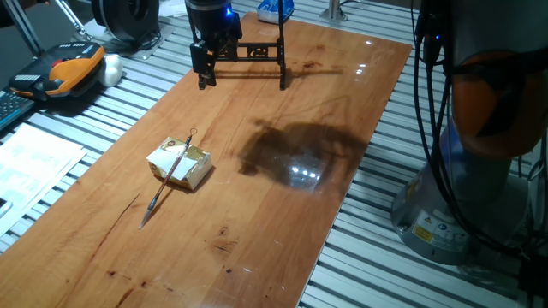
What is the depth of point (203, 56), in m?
0.73
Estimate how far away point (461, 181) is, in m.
0.65
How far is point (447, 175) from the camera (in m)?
0.67
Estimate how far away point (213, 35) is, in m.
0.74
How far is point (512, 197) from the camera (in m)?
0.66
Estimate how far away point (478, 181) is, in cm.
64.5
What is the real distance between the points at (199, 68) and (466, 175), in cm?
51.2
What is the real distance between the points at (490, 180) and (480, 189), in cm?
2.1
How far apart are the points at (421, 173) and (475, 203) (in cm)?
10.4
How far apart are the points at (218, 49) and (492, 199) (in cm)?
55.5
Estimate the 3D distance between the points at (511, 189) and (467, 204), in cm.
7.3
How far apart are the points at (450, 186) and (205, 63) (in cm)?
48.9
